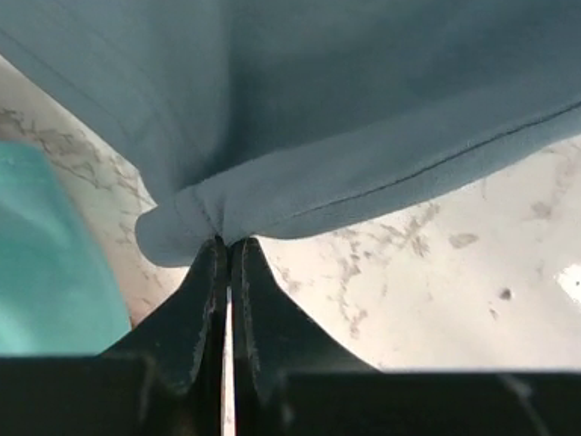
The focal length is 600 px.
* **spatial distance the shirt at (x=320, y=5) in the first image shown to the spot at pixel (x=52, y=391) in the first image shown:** 186 millimetres
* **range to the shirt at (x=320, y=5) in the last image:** 198 millimetres
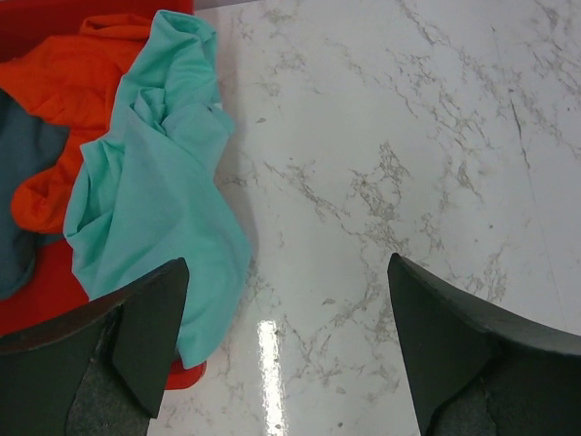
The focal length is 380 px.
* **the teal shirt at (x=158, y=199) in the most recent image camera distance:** 361 millimetres
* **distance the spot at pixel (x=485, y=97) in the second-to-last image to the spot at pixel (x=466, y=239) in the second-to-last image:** 97 millimetres
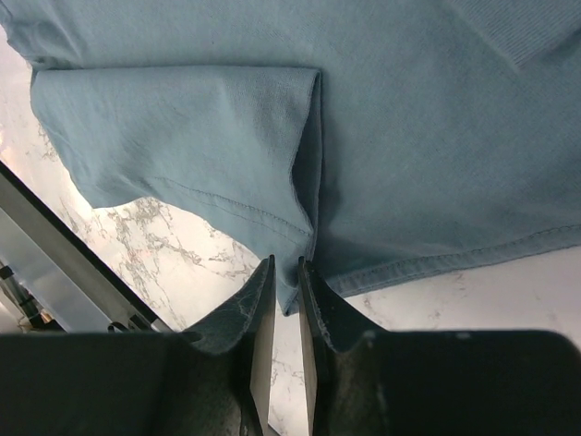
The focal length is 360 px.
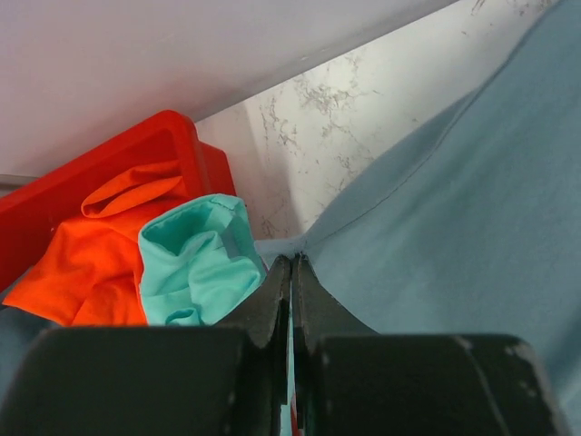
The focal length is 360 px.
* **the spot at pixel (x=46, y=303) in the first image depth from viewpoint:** 193 millimetres
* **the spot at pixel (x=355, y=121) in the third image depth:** 122 millimetres
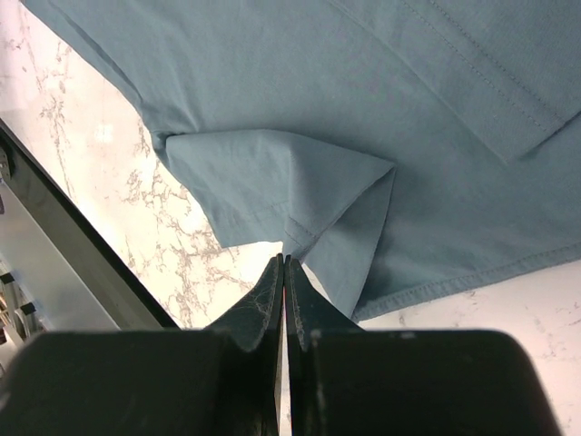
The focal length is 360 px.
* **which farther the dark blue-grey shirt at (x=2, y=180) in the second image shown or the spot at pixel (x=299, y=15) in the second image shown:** The spot at pixel (x=299, y=15) in the second image shown
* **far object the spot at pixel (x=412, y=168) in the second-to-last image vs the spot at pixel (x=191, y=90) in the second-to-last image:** The spot at pixel (x=191, y=90) in the second-to-last image
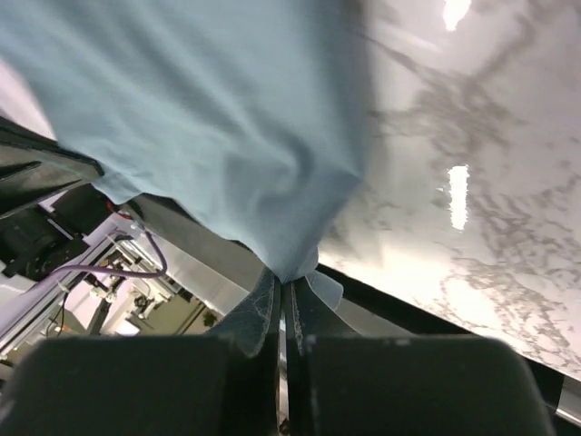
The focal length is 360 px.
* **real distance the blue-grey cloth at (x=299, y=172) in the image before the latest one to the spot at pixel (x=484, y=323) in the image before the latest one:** 131 millimetres
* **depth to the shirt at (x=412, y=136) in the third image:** 113 millimetres
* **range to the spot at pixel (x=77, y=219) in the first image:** 219 millimetres
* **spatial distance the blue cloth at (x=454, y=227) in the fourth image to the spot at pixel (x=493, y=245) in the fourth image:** 26 millimetres
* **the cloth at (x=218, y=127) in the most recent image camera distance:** 139 millimetres
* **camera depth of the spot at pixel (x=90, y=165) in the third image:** 213 millimetres
